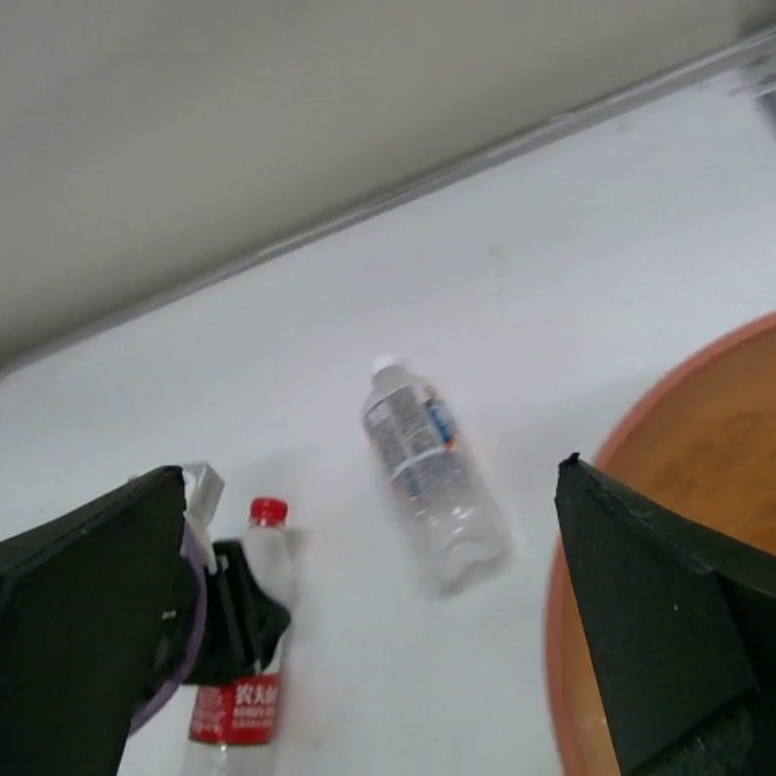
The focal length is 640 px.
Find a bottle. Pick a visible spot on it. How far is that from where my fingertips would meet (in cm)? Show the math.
Where the fingertips would meet: at (370, 475), depth ≈ 14.9 cm
Bottle: at (459, 540), depth ≈ 45.9 cm
Ahead = object depth - fingertip depth = 45.9 - 14.9 = 31.0 cm
Right of the fingertips ≈ 5.3 cm
Down from the fingertips ≈ 8.7 cm
Straight-line distance = sqrt(ahead^2 + right^2 + down^2) = sqrt(31.0^2 + 5.3^2 + 8.7^2) = 32.6 cm
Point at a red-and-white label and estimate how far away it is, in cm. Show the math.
Position in the image: (233, 715)
Edges: (196, 704), (275, 711)
Span in the image = sqrt((275 - 196)^2 + (711 - 704)^2) = 79 px
True span ≈ 5.6 cm
Distance = focal length * true span / span in the image = 640 * 5.6 / 79 = 45.4 cm
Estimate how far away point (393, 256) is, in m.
0.694
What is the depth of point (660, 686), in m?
0.092
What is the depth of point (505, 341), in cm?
57.5
